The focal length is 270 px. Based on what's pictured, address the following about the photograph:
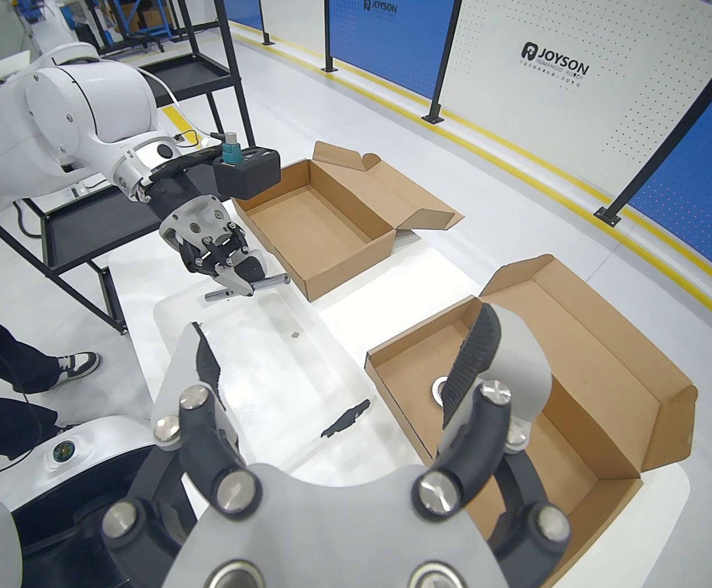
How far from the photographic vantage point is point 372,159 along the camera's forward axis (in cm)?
79.1

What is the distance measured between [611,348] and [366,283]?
1.504ft

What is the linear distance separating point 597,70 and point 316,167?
1.74 m

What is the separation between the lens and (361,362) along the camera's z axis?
44.4cm

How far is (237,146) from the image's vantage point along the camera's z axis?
234mm

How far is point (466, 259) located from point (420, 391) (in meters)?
1.12

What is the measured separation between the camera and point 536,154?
5.719 feet

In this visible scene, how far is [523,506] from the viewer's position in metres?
0.07

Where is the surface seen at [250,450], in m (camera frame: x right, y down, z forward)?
(-0.146, 0.217, 0.365)

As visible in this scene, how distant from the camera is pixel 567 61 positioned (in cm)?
136.6

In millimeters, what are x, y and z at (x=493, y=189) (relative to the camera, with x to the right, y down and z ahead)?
(861, -647, 1692)

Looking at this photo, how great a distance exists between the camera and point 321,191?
674 millimetres

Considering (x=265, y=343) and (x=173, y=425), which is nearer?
(x=173, y=425)

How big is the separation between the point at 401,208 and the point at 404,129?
1.80 metres

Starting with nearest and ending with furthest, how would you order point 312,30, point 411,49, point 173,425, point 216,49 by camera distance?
1. point 173,425
2. point 411,49
3. point 312,30
4. point 216,49

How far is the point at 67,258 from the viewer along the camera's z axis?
0.76 meters

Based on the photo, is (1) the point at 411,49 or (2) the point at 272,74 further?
(2) the point at 272,74
